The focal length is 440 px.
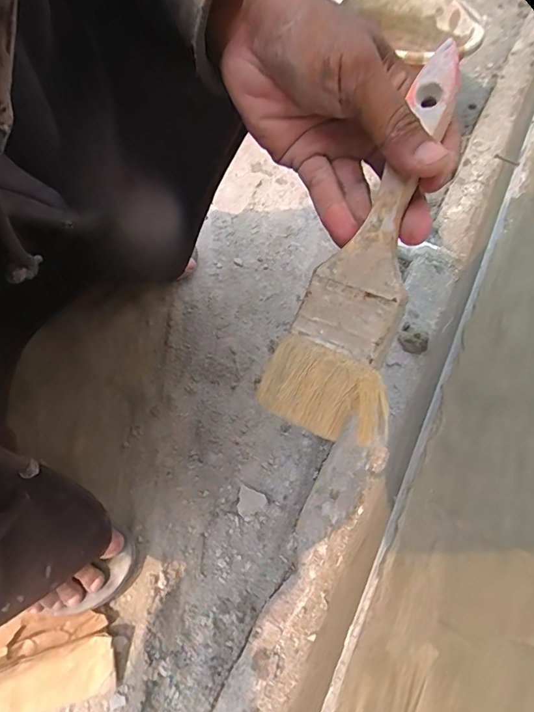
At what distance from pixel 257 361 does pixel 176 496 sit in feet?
0.640

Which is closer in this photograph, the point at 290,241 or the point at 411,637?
the point at 411,637

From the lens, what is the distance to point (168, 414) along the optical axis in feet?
1.777

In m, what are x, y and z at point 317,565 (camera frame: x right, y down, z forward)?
(0.048, 0.198, 0.413)

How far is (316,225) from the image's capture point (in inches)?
27.36

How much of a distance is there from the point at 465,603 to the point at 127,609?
35.1 centimetres

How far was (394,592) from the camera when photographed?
22.6 centimetres

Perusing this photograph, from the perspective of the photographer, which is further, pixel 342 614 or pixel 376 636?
pixel 342 614

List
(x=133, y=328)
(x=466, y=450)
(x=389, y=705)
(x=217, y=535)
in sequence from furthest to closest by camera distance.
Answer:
1. (x=133, y=328)
2. (x=217, y=535)
3. (x=466, y=450)
4. (x=389, y=705)

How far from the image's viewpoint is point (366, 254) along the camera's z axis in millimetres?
212

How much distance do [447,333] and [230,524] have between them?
32.8cm

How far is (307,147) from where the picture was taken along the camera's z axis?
234 mm

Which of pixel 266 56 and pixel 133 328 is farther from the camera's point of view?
pixel 133 328

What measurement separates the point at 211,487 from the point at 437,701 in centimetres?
32.8

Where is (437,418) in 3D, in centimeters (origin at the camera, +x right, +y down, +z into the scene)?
(10.8, 4.0, 27.6)

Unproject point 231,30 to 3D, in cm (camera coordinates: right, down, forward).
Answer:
(-1.8, -16.1, 21.6)

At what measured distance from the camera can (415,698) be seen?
0.209m

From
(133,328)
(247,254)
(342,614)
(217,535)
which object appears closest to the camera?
(342,614)

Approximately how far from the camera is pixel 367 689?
8.23 inches

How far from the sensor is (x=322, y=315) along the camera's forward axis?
217mm

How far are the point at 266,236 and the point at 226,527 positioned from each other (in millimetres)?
434

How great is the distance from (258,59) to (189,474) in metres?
0.419

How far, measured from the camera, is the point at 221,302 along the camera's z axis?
2.053ft
